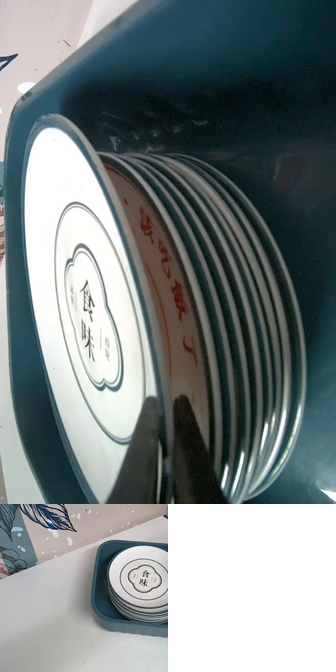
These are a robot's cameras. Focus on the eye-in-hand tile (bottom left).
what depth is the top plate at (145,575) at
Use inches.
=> 17.1 in
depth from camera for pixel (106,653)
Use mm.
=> 375 mm
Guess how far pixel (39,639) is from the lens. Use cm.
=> 40.2 cm
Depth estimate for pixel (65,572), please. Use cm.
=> 52.7 cm
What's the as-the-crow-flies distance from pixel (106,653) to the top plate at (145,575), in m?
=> 0.199 m
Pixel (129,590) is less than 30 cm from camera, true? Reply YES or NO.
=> NO
